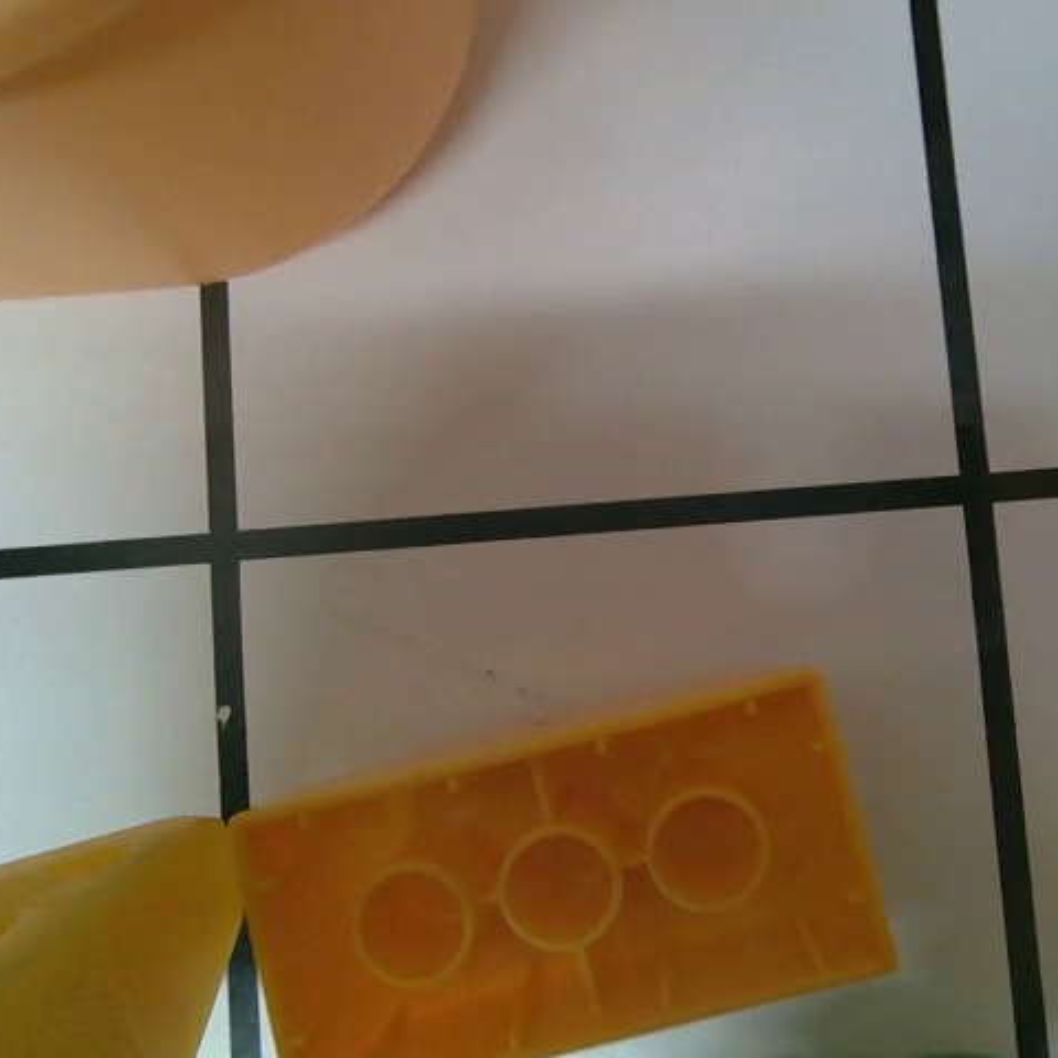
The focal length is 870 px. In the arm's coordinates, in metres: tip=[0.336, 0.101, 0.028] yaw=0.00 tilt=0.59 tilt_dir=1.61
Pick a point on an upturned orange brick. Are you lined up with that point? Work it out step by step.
Upturned orange brick: at (574, 871)
Where the gripper would land: (655, 859)
Error right in the picture: about -0.009 m
Error up in the picture: about -0.001 m
Picture right, in the arm's axes = (cos(yaw), sin(yaw)) = (cos(0.00), sin(0.00)) = (1.000, 0.000)
Picture up, in the arm's axes = (-sin(yaw), cos(yaw)) = (0.000, 1.000)
Move = error right * picture right + error up * picture up = -0.009 * (1.000, 0.000) + (-0.001) * (0.000, 1.000) = (-0.009, -0.001) m
Target = tip + move = (0.336, 0.101) + (-0.009, -0.001) = (0.327, 0.100) m
Distance to move = sqrt((-0.009)^2 + (-0.001)^2) = 0.009 m
Lined up (within 0.02 m)? 0.009 < 0.02, so yes
